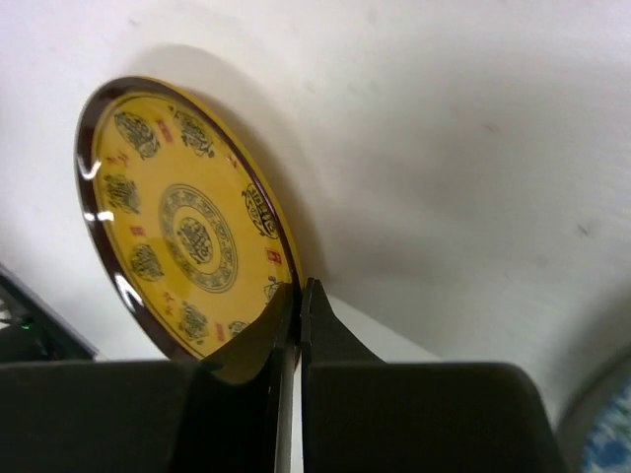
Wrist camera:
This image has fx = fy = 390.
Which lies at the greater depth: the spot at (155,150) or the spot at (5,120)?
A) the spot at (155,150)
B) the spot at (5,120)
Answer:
B)
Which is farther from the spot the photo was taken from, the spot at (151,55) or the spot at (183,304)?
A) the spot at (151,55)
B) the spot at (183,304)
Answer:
B)
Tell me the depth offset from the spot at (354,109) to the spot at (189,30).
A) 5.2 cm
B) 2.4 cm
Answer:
B)
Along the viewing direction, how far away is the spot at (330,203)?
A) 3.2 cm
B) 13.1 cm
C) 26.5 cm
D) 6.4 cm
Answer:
B)
